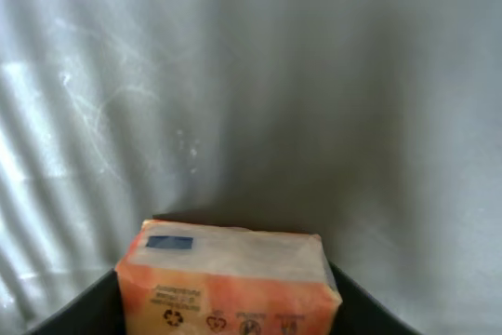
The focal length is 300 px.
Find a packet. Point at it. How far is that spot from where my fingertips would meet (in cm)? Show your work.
Where the fingertips would meet: at (217, 275), depth ≈ 9.5 cm
Packet: at (214, 279), depth ≈ 6.7 cm
Forward = object depth - fingertip depth = 6.7 - 9.5 = -2.8 cm
Right of the fingertips ≈ 0.0 cm
Down from the fingertips ≈ -0.9 cm
Straight-line distance = √(forward² + right² + down²) = √((-2.8)² + 0.0² + (-0.9)²) = 2.9 cm
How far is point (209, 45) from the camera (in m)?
0.072
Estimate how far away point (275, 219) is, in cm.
9.0
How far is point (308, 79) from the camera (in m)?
0.073
